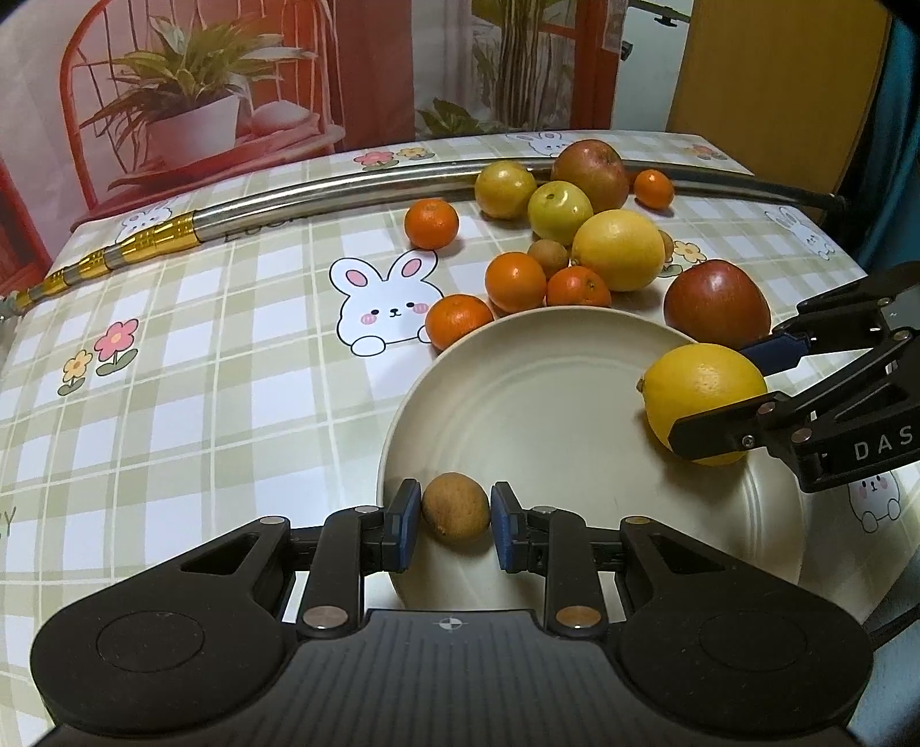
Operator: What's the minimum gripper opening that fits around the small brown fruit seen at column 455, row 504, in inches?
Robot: 0.8 in
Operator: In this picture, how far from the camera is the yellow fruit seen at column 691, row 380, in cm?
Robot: 14.3 cm
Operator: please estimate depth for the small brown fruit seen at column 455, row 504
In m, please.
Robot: 0.135 m
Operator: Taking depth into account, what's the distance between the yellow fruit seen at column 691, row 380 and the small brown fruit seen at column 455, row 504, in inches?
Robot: 3.8 in
